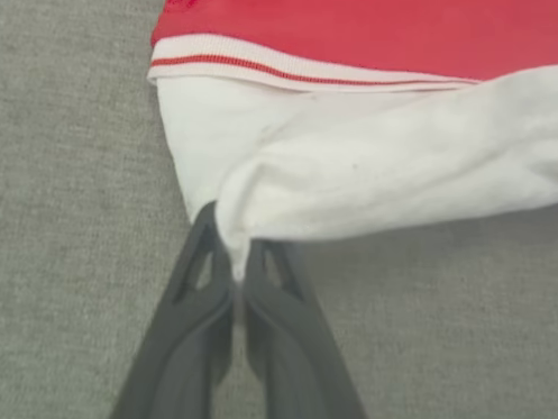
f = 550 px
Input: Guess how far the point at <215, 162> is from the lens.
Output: 7 inches
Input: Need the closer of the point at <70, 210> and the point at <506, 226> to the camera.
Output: The point at <70, 210>
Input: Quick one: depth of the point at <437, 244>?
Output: 7 inches
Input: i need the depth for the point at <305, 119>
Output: 7 inches
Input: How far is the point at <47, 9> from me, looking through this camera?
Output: 8 inches
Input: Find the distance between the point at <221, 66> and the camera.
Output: 8 inches
